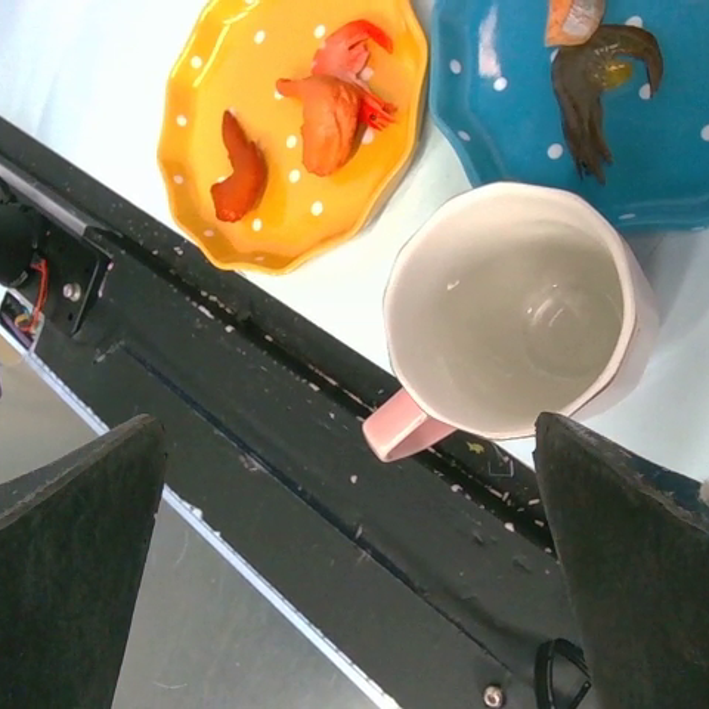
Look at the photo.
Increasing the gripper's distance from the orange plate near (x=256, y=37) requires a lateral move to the right.
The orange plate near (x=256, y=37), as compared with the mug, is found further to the left in the image.
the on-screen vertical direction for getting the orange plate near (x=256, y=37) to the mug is down
